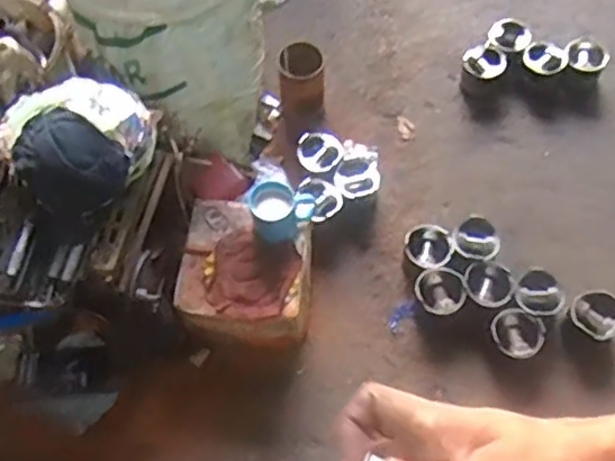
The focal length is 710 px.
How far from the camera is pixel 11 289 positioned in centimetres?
101.1

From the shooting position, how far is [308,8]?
1.777 metres

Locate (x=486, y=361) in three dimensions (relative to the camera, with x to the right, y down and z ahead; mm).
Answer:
(326, 239, 1297)

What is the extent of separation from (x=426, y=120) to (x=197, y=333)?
716 mm

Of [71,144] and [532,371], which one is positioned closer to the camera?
[71,144]

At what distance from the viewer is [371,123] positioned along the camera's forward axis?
5.325 feet

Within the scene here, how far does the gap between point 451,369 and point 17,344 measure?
0.770m

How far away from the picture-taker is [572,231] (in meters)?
1.467

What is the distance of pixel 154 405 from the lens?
4.276 ft

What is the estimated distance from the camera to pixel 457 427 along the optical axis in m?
0.336

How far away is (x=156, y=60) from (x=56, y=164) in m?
0.384

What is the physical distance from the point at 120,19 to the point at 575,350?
1.012m

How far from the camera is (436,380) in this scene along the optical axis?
1.331m

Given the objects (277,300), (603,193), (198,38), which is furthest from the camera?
(603,193)

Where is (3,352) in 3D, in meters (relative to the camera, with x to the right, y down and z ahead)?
(-0.518, 0.208, 1.218)

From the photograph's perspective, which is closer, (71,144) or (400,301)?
(71,144)

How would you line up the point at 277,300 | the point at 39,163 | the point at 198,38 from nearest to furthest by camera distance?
1. the point at 39,163
2. the point at 277,300
3. the point at 198,38

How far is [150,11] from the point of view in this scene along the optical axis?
1253 mm

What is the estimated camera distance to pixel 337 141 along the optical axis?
1.511 metres

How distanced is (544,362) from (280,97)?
799 mm

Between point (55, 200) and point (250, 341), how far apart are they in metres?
0.461

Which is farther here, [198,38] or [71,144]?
[198,38]

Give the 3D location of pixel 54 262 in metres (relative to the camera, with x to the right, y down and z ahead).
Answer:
(-0.373, 0.047, 1.051)
